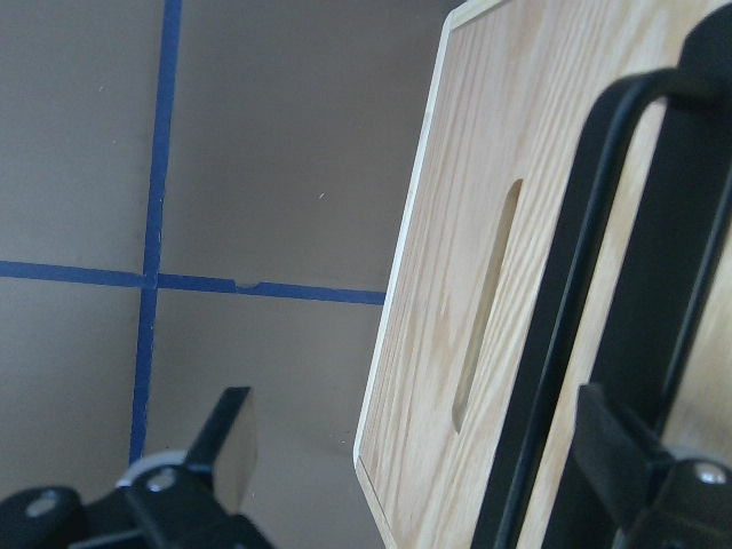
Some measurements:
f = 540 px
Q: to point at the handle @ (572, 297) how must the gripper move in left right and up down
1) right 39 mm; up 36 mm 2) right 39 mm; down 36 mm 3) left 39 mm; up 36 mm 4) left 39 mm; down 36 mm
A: 1
